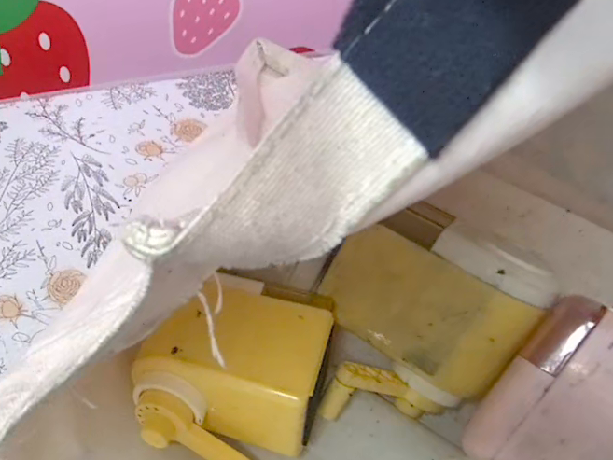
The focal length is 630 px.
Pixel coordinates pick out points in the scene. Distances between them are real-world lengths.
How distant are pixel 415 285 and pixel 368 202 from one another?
0.19 meters

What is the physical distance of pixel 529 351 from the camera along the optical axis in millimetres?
302

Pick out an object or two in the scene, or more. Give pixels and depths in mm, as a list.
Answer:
- yellow sharpener [240, 372]: 280 mm

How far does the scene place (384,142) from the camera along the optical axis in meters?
0.13

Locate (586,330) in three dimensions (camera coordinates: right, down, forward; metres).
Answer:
(0.103, 0.040, 0.295)

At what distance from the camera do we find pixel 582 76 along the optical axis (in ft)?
0.40

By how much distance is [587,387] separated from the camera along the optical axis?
29.0 centimetres

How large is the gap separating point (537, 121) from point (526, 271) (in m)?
0.20

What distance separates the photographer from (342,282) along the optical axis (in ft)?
1.06

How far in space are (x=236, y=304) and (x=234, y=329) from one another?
0.58 inches

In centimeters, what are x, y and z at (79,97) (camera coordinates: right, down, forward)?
(-18.5, -10.4, 50.0)

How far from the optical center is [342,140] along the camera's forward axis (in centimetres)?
12.7

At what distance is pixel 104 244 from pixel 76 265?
24mm

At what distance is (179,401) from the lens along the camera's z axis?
278mm

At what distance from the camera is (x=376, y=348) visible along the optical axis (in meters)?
0.33
